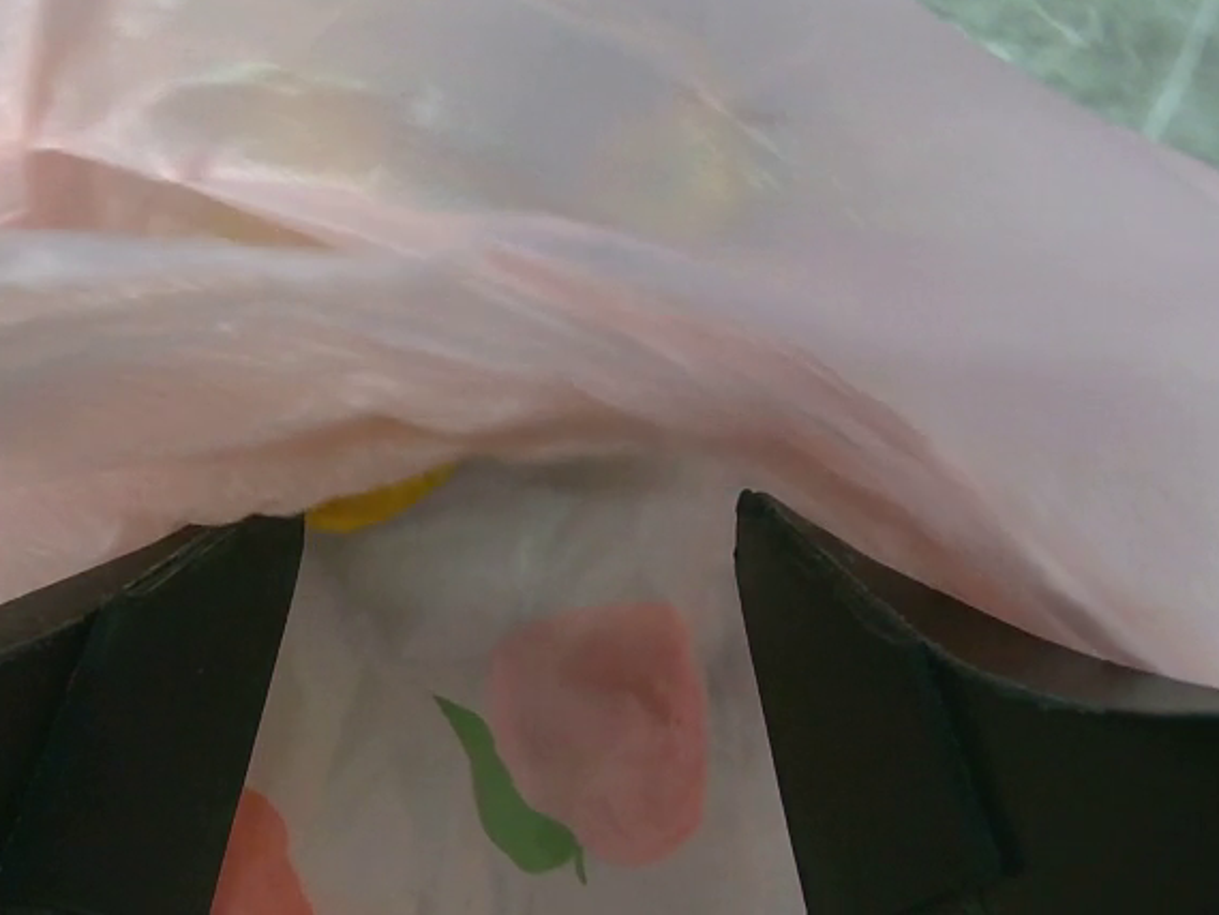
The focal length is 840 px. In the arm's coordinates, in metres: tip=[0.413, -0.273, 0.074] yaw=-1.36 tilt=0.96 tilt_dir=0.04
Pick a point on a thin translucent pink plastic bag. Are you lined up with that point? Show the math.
Thin translucent pink plastic bag: pixel (568, 170)
Where the gripper would land if it went straight down: (485, 496)
Offset right in the image: about 0.021 m
Offset up in the image: about 0.077 m
Image right, in the arm's axes = (cos(yaw), sin(yaw)) = (cos(-1.36), sin(-1.36)) = (0.209, -0.978)
Image up, in the arm's axes = (-sin(yaw), cos(yaw)) = (0.978, 0.209)
Move = offset right * image right + offset up * image up = 0.021 * (0.209, -0.978) + 0.077 * (0.978, 0.209) = (0.080, -0.004) m
Goal = tip + move = (0.413, -0.273) + (0.080, -0.004) = (0.493, -0.277) m
Distance to move = sqrt(0.080^2 + (-0.004)^2) = 0.080 m
Lined up (within 0.02 m)? 0.080 >= 0.02, so no
